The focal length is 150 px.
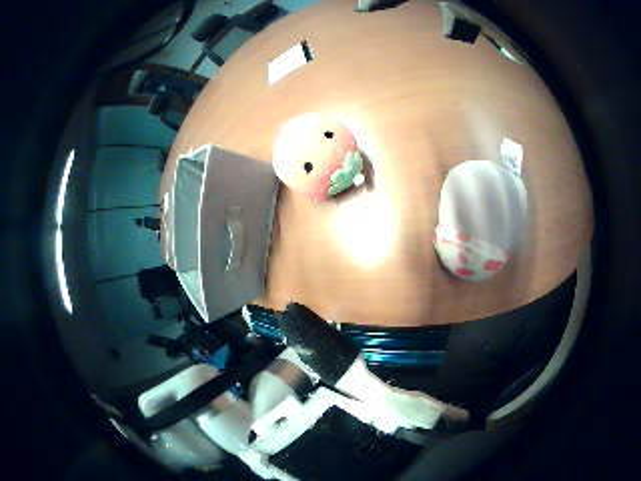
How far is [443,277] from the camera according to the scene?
0.599ft

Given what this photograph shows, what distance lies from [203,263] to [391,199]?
1.031 feet

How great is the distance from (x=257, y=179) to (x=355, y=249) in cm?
21.3

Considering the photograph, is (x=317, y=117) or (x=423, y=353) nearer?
(x=317, y=117)

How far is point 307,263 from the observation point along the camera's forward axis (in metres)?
0.297

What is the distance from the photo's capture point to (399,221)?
0.684 ft

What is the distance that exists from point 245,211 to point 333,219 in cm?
15.8

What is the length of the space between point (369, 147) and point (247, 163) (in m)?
0.201

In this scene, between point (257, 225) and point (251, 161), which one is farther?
point (257, 225)

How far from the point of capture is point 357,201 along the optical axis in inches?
9.26

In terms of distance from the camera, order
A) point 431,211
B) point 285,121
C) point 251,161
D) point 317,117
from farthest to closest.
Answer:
point 285,121 → point 251,161 → point 431,211 → point 317,117

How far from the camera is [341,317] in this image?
276 millimetres

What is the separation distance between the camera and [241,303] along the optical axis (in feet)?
1.009

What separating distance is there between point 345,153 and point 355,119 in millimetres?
121

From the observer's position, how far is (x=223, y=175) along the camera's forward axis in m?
0.192

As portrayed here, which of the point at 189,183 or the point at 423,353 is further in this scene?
the point at 189,183

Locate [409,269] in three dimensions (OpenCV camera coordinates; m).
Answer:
(0.142, 0.051, 0.208)

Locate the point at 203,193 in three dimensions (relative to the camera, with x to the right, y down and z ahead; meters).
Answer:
(-0.160, -0.061, 0.174)

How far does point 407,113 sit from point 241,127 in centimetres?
43.9

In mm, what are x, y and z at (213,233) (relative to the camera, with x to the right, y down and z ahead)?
(-166, -5, 210)

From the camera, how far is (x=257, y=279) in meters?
0.335

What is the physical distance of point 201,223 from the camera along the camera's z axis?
0.186m

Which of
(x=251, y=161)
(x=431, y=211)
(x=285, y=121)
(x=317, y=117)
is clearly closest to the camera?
(x=317, y=117)
